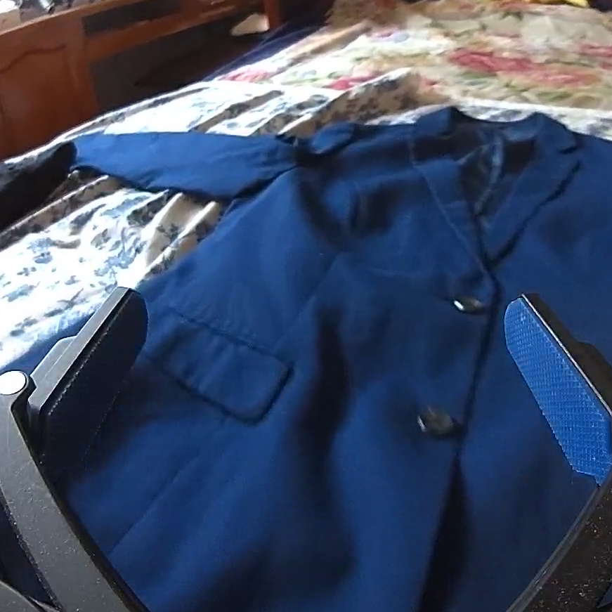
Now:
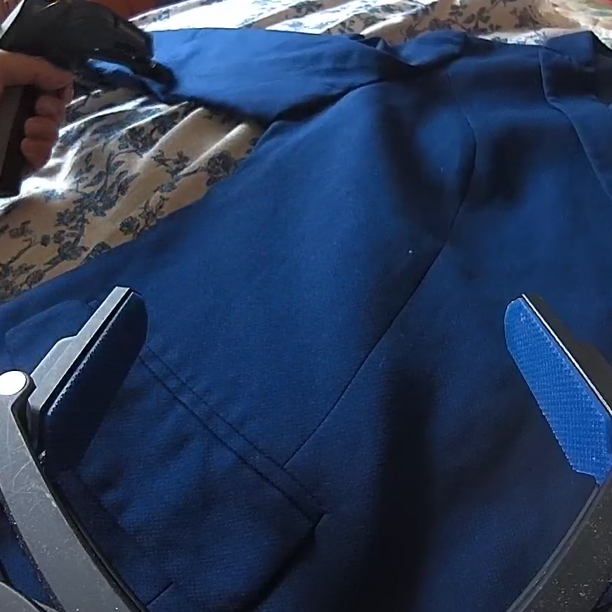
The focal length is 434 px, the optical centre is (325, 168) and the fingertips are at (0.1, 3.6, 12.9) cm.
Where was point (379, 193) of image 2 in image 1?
[302, 230]
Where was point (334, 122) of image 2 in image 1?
[272, 194]
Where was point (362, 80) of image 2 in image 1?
[286, 167]
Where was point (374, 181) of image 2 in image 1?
[299, 224]
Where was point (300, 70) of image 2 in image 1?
[244, 164]
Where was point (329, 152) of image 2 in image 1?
[272, 213]
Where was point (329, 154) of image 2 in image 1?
[271, 214]
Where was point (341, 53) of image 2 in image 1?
[270, 150]
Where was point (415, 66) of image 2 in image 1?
[320, 154]
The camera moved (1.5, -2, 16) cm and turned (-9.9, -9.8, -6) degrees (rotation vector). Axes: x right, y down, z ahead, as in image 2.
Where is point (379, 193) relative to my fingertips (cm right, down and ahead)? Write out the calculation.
Match in image 1: (302, 230)
Lens distortion: small
With the camera's turn undone = (302, 230) rotated by (9.9, 9.8, 6) degrees = (374, 156)
Disparity in y = 156 - 193 = -37 px
Pixels from centre = 156 - 168 = -12 px
Depth = (focal length * move down - pixels from centre * move ahead) / disparity = (434 * (-2) - (-12) * 16) / (-37) = (-868 - (-192)) / (-37) = -676 / (-37) = 18.3 cm
Right of the camera = (x - centre x) * depth / focal length = (379 - 325) * 18.3 / 434 = 2.3 cm
Down from the camera = (y - centre y) * depth / focal length = (193 - 168) * 18.3 / 434 = 1.1 cm
From the fingertips = (right, down, depth) - fingertips = (2.3, 1.1, 18.3) - (0.1, 3.6, 12.9) = (2.2, -2.5, 5.4) cm
Between the fingers? no
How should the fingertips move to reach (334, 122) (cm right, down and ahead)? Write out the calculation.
Match in image 1: (272, 194)
Lens distortion: too large to triangulate
Depth ≈ 24.3 cm
Right of the camera = (x - centre x) * depth / focal length = (334 - 325) * 24.3 / 434 = 0.5 cm
Down from the camera = (y - centre y) * depth / focal length = (122 - 168) * 24.3 / 434 = -2.6 cm
From the fingertips = (right, down, depth) - fingertips = (0.5, -2.6, 24.3) - (0.1, 3.6, 12.9) = (0.4, -6.2, 11.4) cm
Between the fingers? no
